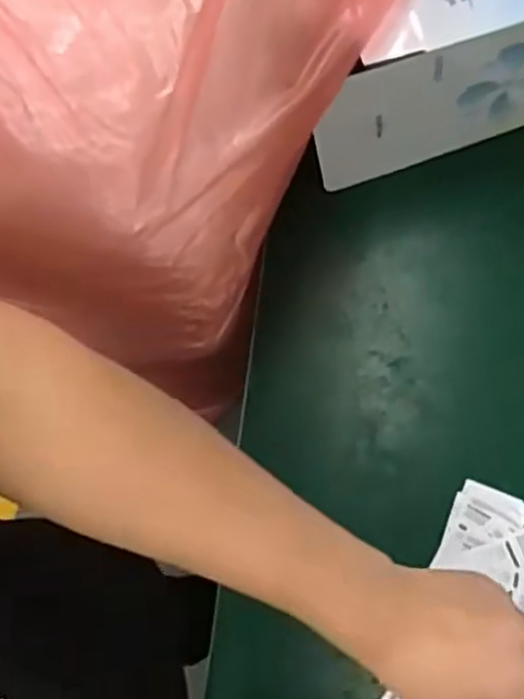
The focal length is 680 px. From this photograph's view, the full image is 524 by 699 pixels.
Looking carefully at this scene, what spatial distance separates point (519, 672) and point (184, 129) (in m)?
0.390

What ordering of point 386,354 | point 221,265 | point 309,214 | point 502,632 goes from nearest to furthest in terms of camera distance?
point 502,632 < point 221,265 < point 386,354 < point 309,214

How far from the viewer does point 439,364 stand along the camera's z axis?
2.139ft

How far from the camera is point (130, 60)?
16.23 inches

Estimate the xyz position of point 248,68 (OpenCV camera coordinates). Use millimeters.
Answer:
(-6, -194, 481)

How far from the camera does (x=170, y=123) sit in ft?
1.404

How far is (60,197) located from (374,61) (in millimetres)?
322

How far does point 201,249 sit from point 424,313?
26.5cm

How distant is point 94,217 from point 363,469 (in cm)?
34.5

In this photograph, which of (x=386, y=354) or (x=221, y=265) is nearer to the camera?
(x=221, y=265)

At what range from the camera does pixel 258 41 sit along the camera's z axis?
0.486 metres

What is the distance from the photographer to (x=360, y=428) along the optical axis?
2.161 ft

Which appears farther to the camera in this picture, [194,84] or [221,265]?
[221,265]

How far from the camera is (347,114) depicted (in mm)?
640

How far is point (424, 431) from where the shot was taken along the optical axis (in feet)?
2.108

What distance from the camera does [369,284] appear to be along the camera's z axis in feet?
2.313

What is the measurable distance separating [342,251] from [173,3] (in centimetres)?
37.7

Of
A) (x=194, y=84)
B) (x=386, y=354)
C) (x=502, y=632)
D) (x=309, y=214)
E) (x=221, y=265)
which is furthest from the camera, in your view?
(x=309, y=214)

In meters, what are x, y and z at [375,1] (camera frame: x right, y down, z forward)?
(0.097, -0.287, 0.556)

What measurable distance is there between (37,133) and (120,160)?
4.5 centimetres

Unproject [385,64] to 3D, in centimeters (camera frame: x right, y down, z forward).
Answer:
(11.2, -25.1, 59.2)

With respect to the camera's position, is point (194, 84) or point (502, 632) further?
point (194, 84)

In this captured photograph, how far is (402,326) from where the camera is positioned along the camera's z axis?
67.0 cm
